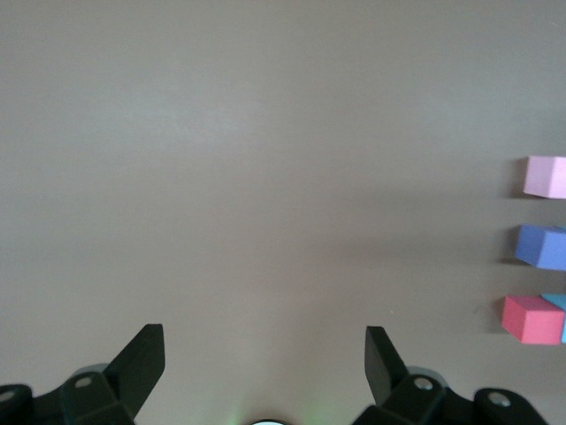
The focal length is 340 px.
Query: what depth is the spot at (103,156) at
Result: roughly 0.594 m
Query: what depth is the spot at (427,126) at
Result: roughly 0.570 m
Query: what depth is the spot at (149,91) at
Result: roughly 0.572 m
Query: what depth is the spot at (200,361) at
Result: roughly 0.666 m
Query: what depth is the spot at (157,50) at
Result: roughly 0.559 m
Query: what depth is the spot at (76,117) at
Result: roughly 0.583 m
